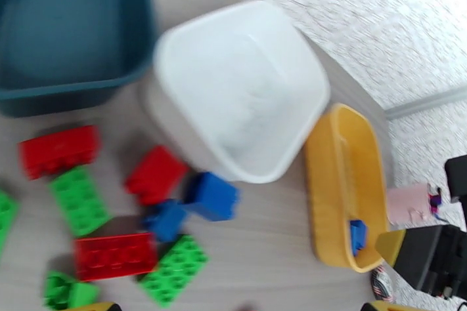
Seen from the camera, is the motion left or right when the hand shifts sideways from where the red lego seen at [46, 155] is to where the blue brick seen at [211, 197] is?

right

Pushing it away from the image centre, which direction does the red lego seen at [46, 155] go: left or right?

left

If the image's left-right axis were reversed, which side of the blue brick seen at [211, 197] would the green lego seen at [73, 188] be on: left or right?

right

